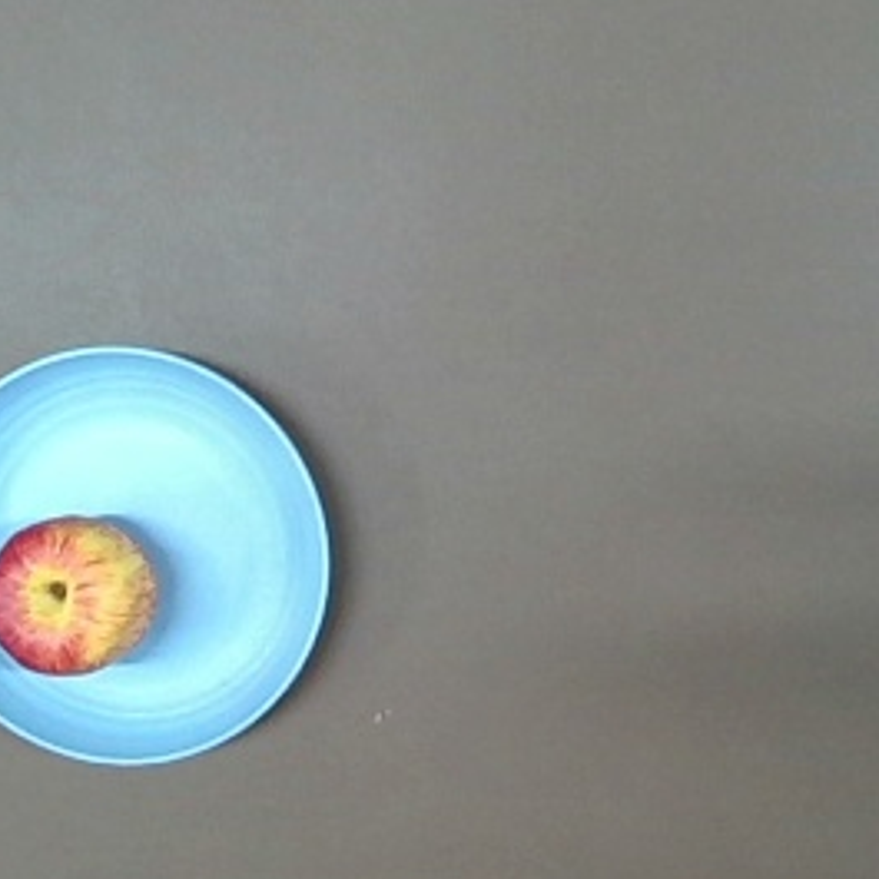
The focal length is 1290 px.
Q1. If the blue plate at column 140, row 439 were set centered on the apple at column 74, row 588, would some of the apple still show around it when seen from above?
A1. no

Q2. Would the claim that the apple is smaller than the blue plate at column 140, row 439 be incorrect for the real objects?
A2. no

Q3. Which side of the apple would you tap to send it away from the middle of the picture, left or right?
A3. right

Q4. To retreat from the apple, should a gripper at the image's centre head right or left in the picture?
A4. right

